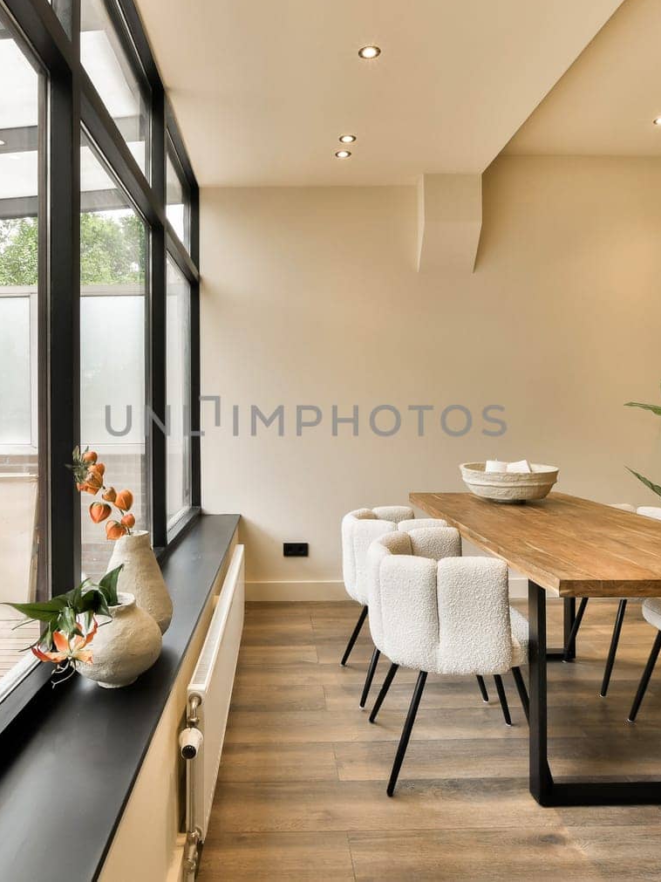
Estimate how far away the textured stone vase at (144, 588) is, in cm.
154.8
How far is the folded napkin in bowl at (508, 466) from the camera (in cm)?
321.5
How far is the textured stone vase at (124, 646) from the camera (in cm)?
136.7
